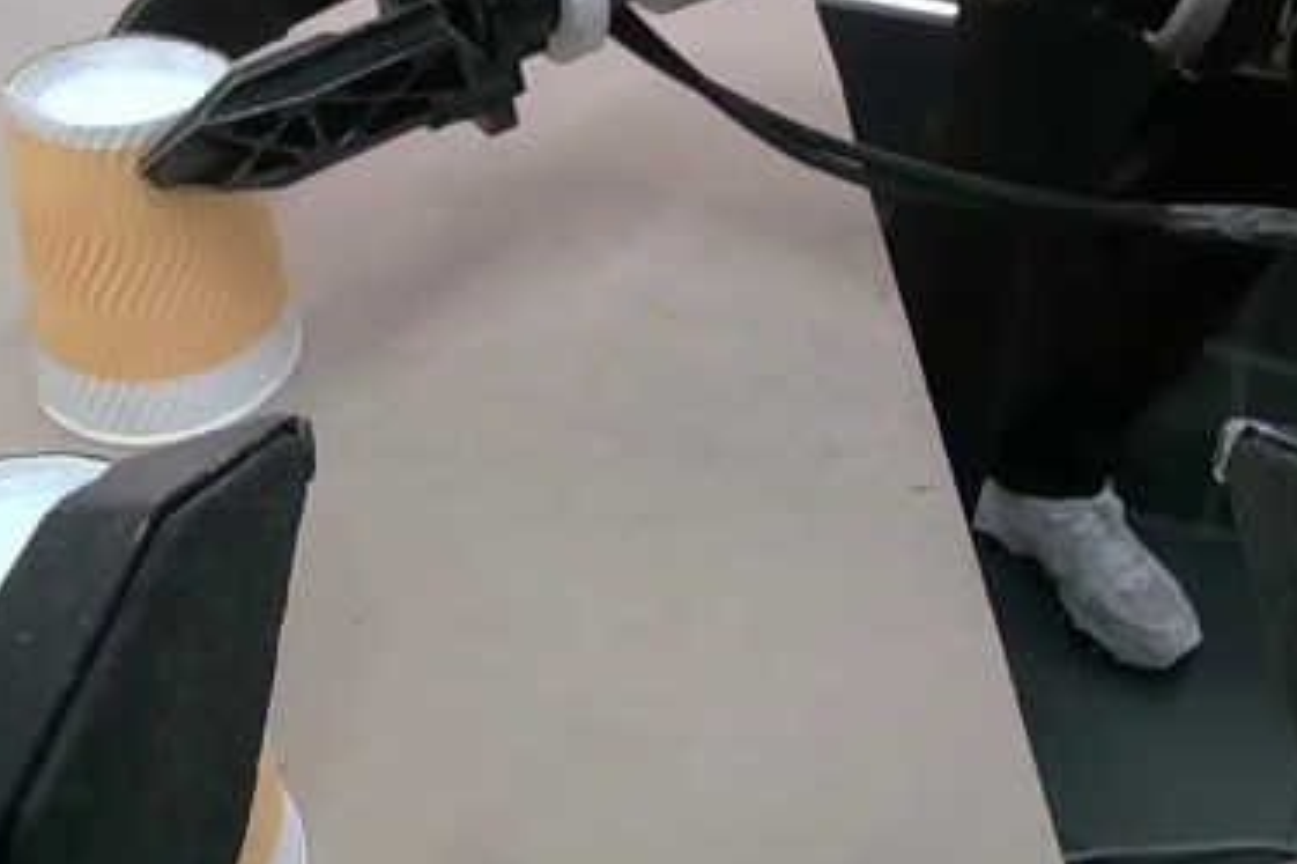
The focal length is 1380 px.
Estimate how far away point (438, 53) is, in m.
0.328
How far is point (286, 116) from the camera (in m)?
0.313
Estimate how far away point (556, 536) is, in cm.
33.2
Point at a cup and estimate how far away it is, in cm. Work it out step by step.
Location: (168, 331)
Opposite edges: (26, 265), (269, 209)
Size in pixels = √((269 − 26)² + (265 − 209)²) = 249 px
Physical size ≈ 5.9 cm
Depth = focal length × physical size / size in pixels = 1380 × 5.9 / 249 = 32.7 cm
